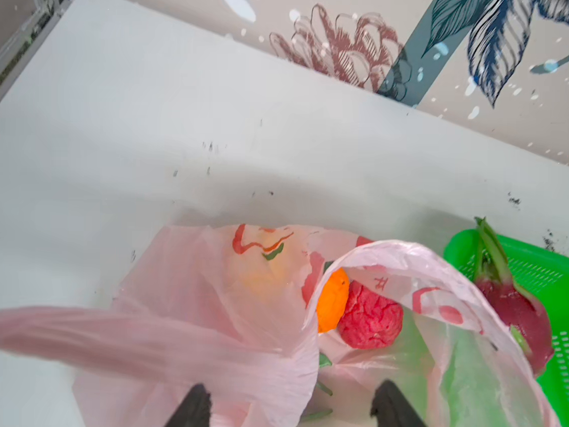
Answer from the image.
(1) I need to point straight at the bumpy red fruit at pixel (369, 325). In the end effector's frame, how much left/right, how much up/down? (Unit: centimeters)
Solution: 8.1 cm to the right / 17.6 cm down
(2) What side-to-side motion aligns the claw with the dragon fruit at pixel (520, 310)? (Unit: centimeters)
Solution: 25.3 cm to the right
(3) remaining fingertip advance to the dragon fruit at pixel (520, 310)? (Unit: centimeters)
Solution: 22.1 cm
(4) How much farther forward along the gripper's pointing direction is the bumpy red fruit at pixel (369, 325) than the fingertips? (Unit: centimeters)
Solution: 19.9 cm
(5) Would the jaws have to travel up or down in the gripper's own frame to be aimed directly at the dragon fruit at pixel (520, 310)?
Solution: down
